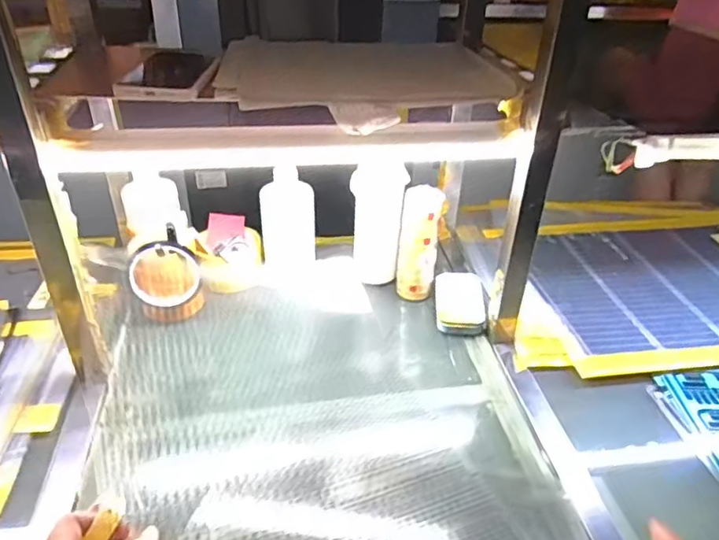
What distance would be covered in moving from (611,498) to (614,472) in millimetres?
31

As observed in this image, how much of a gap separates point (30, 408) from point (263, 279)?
33.7cm

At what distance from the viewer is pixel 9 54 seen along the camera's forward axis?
47.1 centimetres

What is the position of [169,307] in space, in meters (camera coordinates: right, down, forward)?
(-0.251, 0.049, 0.758)

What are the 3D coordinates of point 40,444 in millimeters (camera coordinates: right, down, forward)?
(-335, 183, 602)

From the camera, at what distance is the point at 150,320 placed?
2.517ft

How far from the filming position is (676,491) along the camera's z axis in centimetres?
58.8

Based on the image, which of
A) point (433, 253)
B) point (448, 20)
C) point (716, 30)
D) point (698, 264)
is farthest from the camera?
point (448, 20)

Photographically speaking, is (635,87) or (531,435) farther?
(635,87)

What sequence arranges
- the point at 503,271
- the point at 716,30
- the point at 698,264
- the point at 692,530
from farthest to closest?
1. the point at 716,30
2. the point at 698,264
3. the point at 503,271
4. the point at 692,530

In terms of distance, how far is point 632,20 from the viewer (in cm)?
173.5

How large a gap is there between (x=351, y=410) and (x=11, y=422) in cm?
37.4

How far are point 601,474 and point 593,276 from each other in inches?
14.27

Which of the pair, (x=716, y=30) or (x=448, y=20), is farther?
(x=448, y=20)

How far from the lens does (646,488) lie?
59.3 centimetres

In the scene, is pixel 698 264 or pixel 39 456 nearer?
pixel 39 456

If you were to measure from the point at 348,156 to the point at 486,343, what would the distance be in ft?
1.04

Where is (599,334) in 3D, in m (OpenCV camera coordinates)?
(0.364, 0.099, 0.873)

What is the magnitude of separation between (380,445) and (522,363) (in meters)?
0.22

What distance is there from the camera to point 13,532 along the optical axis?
0.52 m

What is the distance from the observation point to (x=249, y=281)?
837 millimetres

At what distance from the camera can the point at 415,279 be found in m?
0.81

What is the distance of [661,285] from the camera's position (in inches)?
33.95
